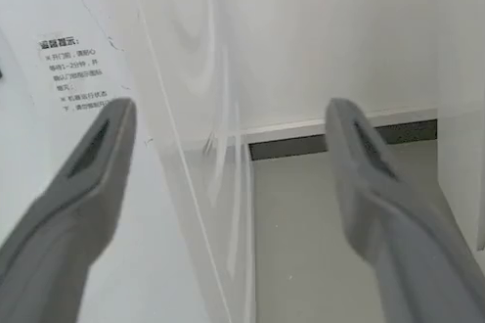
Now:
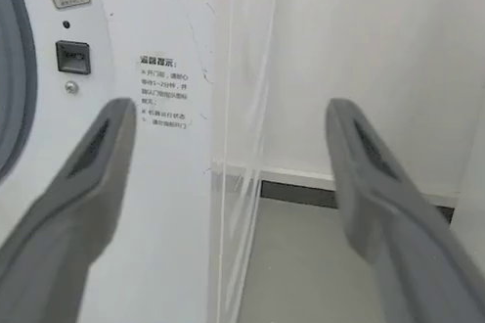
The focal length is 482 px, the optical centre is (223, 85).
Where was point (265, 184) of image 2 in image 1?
[253, 147]
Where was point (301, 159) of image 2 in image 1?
[281, 110]
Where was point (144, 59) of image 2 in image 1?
[44, 44]
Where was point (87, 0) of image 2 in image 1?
out of view
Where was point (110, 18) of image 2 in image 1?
out of view
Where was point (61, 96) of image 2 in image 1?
out of view
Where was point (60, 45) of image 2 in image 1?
out of view
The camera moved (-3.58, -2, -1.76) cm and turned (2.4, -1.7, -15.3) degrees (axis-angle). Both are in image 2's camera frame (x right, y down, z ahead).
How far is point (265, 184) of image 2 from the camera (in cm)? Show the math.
In image 1: (253, 147)
Lens distortion: small
Corrected for the turn = (253, 147) rotated by (-2.4, 1.7, 15.3) degrees = (247, 175)
Shift in x = 247 − 265 = -18 px
Pixels from centre = 247 − 223 = 24 px
Depth = (focal length × move right − pixels from centre × move ahead) ÷ shift = (482 × (-3.58) − 24 × (-1.76)) ÷ (-18) = (-1725.56 − (-42.24)) ÷ (-18) = -1683.32 ÷ (-18) = 93.5 cm
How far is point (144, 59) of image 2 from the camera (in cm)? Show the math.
In image 1: (44, 44)
Lens distortion: small
Corrected for the turn = (44, 44) rotated by (-2.4, 1.7, 15.3) degrees = (75, 21)
Shift in x = 75 − 144 = -69 px
Pixels from centre = 75 − 223 = -148 px
Depth = (focal length × move right − pixels from centre × move ahead) ÷ shift = (482 × (-3.58) − (-148) × (-1.76)) ÷ (-69) = (-1725.56 − 260.48) ÷ (-69) = -1986.04 ÷ (-69) = 28.8 cm
